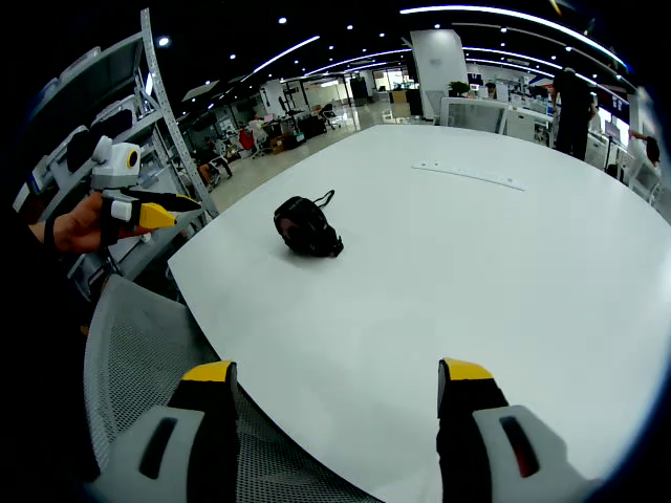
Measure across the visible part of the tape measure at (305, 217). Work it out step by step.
True size ≈ 9.1 cm
Endpoints: (303, 197), (311, 256)
Size in pixels = √((311 - 303)² + (256 - 197)²) = 60 px
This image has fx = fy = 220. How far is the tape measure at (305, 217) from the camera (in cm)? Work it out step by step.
Depth = focal length × true size / size in pixels = 220 × 9.1 / 60 = 33.4 cm
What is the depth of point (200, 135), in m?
4.425
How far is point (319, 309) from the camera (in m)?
0.271
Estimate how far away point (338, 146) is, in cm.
83.5
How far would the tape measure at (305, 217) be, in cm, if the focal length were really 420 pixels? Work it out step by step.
Depth = focal length × true size / size in pixels = 420 × 9.1 / 60 = 63.7 cm
